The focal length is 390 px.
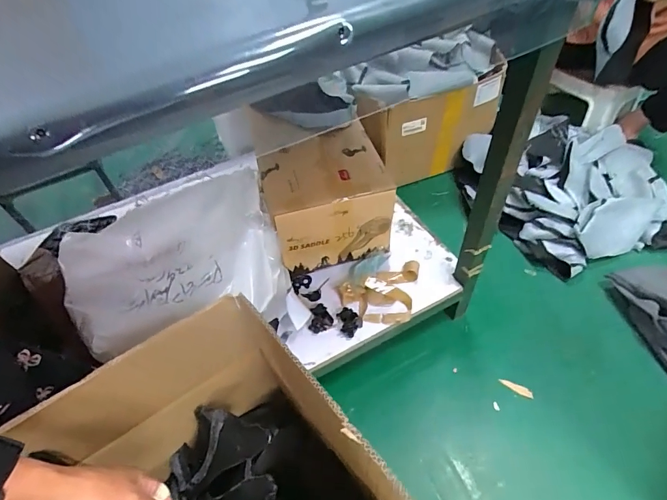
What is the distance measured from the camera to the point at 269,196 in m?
0.893

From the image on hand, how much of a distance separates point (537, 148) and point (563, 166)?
0.452ft

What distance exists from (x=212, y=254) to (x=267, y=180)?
0.204 m

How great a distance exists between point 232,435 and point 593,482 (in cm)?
72.3

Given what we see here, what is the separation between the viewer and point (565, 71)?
4.265 feet

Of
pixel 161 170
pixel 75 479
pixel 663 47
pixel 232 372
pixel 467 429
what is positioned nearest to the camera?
pixel 75 479

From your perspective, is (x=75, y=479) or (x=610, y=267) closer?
(x=75, y=479)

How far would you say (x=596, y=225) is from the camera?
1.095 meters

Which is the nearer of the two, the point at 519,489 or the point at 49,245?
the point at 519,489

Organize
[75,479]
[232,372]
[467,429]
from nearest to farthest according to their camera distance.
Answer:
[75,479] → [232,372] → [467,429]

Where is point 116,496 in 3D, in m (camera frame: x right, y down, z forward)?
(-0.179, 0.204, 0.327)

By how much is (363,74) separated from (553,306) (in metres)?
0.834

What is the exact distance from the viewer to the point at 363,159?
2.837 ft

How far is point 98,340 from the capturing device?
0.712 metres

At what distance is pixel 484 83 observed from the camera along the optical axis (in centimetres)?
113.7

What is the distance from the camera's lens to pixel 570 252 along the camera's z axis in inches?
42.73

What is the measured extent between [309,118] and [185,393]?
0.705m

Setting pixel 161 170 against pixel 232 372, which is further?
pixel 161 170

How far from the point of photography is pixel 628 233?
3.615 feet

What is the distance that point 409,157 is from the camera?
1.301 metres

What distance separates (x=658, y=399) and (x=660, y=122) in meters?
0.733

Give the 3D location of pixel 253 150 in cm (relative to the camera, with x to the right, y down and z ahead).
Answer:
(-25.2, -31.2, 123.9)

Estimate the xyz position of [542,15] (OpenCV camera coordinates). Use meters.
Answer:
(0.259, -0.290, 0.488)
